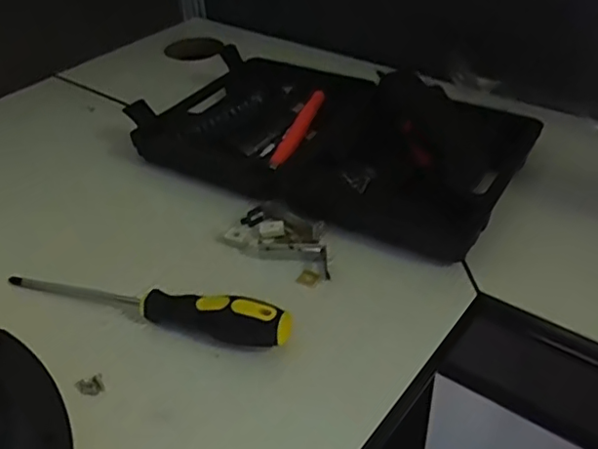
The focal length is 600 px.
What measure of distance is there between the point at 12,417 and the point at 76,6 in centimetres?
73.6

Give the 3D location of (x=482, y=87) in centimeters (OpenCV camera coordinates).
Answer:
(20.2, -15.1, 66.2)

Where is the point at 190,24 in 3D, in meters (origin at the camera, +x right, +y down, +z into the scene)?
(-0.158, -0.291, 0.877)

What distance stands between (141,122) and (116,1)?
38.6cm

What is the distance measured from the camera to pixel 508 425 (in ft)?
1.772

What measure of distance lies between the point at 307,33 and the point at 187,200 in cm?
49.3

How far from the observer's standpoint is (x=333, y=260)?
1.491 ft

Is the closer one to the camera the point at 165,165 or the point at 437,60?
the point at 165,165

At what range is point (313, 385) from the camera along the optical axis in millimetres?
417

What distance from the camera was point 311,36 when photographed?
3.040 feet

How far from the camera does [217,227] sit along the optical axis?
1.645ft

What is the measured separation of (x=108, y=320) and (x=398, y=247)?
219 mm

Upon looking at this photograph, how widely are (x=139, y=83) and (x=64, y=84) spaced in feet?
0.296

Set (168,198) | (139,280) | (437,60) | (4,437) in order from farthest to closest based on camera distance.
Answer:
1. (437,60)
2. (168,198)
3. (139,280)
4. (4,437)

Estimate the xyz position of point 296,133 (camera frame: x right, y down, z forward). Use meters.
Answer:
(-0.003, -0.086, 0.568)

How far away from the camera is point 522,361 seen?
1.505 feet

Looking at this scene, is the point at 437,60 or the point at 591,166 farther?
the point at 437,60

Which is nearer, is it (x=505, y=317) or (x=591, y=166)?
(x=505, y=317)

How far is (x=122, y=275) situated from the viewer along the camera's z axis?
0.483 meters

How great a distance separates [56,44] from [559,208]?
28.55 inches

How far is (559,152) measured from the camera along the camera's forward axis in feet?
1.835

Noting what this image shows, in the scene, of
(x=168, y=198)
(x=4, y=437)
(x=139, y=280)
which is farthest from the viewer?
(x=168, y=198)

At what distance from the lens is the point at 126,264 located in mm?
492
